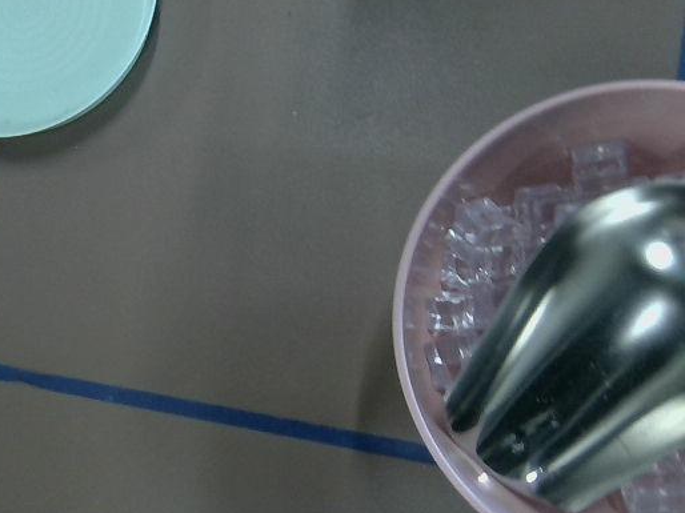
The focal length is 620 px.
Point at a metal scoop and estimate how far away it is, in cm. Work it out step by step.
Location: (568, 396)
Edge pixels: (565, 223), (565, 509)
Apparent size = 509 - 223 = 286 px
Physical size ~ 12.1 cm
Depth = focal length * physical size / apparent size = 620 * 12.1 / 286 = 26.2 cm
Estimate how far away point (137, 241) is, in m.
0.37
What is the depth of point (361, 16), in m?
0.37
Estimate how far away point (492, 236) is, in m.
0.30
